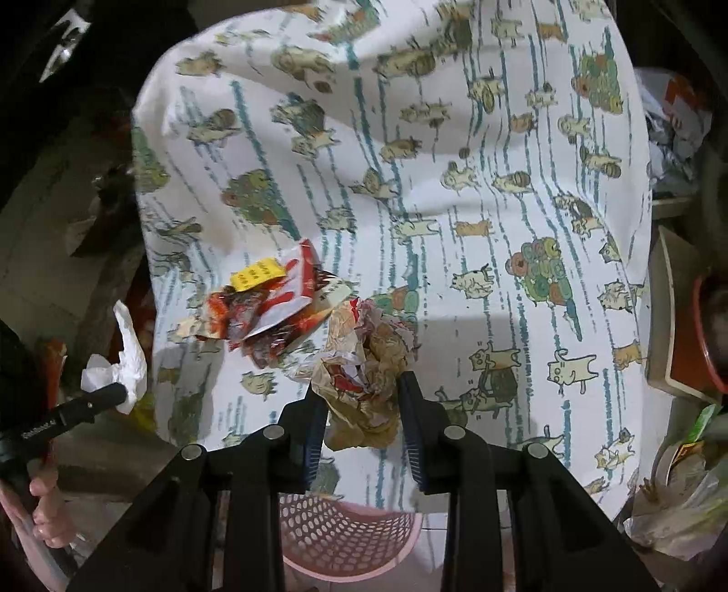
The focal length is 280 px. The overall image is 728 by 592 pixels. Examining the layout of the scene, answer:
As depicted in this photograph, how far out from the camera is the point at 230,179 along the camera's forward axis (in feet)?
0.733

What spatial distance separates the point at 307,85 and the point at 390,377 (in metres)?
0.211

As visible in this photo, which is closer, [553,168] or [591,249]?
[591,249]

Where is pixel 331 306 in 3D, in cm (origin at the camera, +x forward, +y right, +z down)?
(27.4, -3.2, 0.0)

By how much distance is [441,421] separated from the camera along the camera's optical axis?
0.086 m

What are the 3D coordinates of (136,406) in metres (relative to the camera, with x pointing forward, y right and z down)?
(0.385, -0.443, 0.196)

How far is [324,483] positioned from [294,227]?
25.7 centimetres

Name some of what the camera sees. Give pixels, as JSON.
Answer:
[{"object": "pink perforated basket", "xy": [346, 533]}]

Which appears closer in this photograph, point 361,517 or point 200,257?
point 361,517

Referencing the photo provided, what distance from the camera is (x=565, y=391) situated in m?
0.178

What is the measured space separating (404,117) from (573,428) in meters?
0.293

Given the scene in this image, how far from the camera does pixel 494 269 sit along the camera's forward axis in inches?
9.64

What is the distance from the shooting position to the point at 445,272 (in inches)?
10.15

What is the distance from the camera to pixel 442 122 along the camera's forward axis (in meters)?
0.203

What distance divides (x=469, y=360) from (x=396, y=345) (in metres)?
0.125

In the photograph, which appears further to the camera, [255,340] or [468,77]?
[255,340]

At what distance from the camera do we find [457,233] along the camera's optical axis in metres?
0.273

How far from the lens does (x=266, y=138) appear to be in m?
0.190
